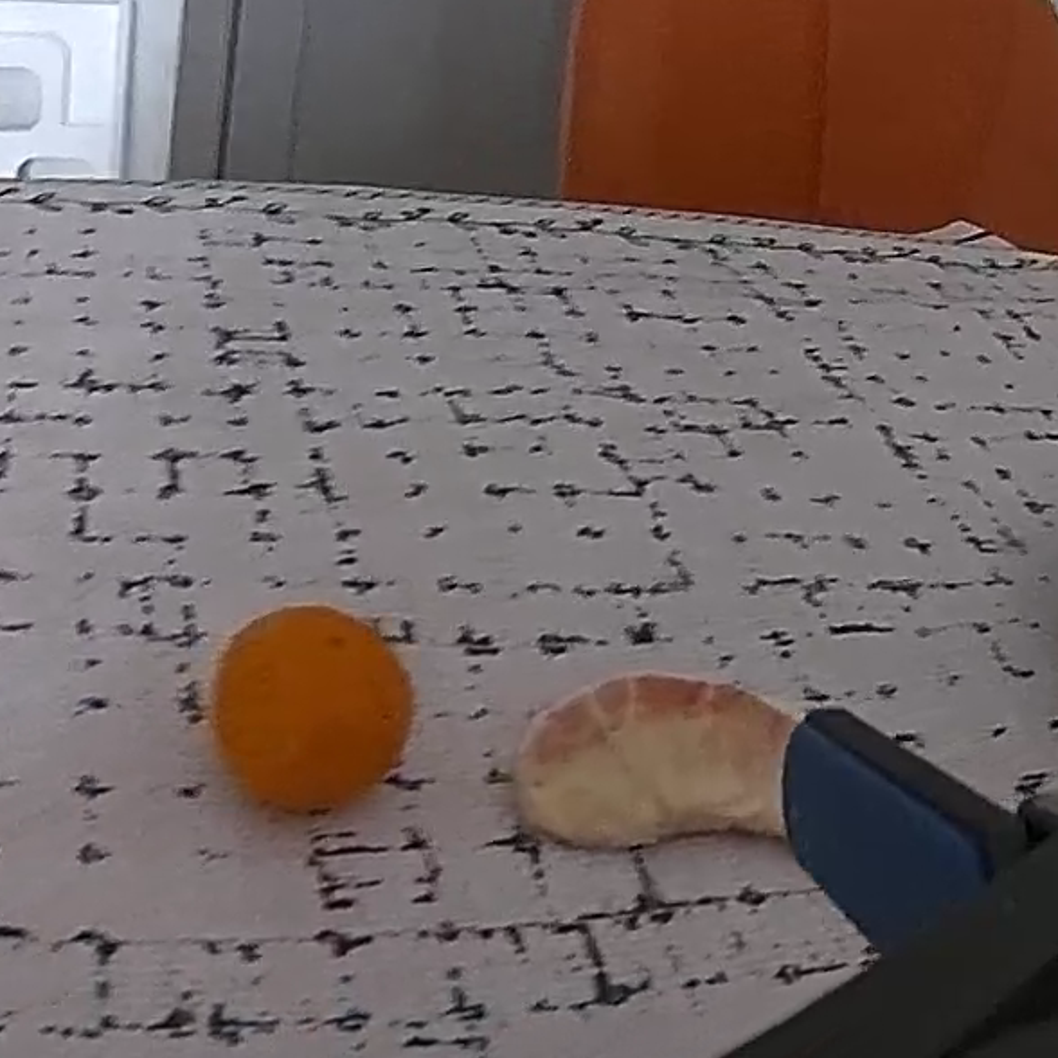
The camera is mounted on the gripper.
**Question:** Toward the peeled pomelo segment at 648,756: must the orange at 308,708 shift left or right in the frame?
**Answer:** Right.

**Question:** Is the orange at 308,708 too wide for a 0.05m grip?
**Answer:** No.

